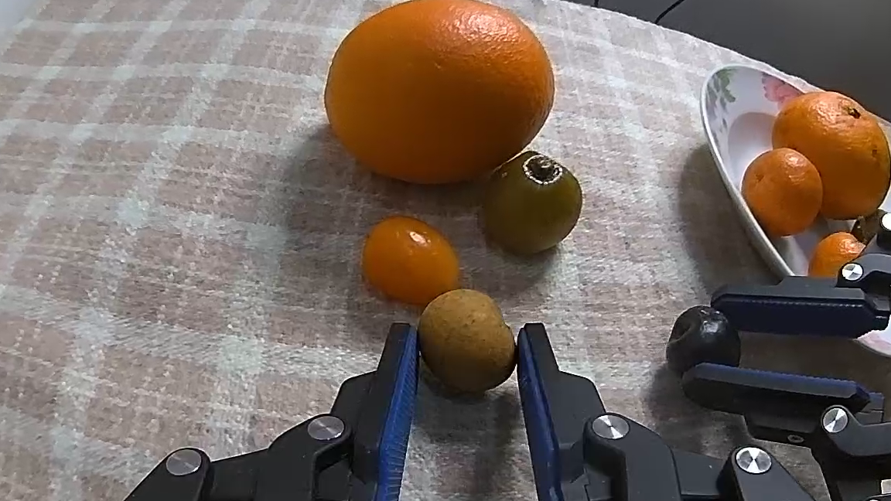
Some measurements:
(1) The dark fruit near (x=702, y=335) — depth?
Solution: 128 millimeters
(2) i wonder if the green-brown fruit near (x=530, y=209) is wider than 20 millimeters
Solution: yes
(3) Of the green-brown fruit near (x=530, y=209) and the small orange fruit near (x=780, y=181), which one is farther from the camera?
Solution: the small orange fruit
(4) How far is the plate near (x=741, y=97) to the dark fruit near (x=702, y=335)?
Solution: 153 millimeters
